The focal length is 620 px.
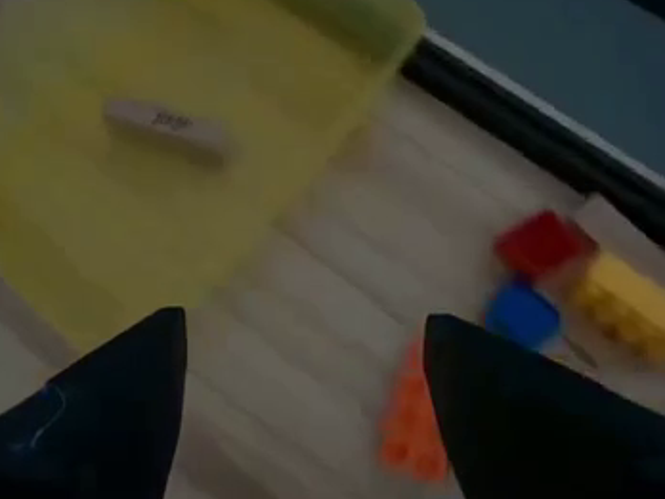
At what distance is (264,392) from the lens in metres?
0.342

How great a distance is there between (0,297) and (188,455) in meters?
0.141

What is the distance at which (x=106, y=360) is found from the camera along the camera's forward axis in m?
0.081

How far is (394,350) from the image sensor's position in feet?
1.170

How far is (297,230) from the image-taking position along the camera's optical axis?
1.217 ft

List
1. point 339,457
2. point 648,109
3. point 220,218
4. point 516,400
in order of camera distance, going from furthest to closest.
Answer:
point 648,109
point 220,218
point 339,457
point 516,400

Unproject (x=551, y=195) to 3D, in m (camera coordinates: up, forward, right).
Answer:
(0.033, 0.393, 0.130)

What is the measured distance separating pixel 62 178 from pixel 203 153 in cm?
9.0

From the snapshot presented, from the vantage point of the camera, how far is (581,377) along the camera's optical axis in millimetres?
83

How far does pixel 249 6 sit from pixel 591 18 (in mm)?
1289

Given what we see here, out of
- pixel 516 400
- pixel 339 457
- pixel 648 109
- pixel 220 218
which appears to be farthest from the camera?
pixel 648 109

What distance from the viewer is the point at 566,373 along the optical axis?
84 millimetres

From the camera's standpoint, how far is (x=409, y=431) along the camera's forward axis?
0.325 m

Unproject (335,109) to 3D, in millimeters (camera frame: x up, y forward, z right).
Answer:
(88, 394, 1)

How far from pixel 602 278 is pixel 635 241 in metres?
0.044

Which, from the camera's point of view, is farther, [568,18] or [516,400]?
[568,18]

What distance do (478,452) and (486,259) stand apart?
0.295 meters

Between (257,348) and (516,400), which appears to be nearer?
(516,400)

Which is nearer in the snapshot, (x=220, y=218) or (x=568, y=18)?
(x=220, y=218)

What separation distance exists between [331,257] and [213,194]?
8.1 cm

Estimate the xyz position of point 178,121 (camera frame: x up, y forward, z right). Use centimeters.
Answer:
(7.5, 35.5, -9.1)

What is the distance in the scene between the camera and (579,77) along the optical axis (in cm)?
141.7

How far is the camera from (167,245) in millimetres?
359
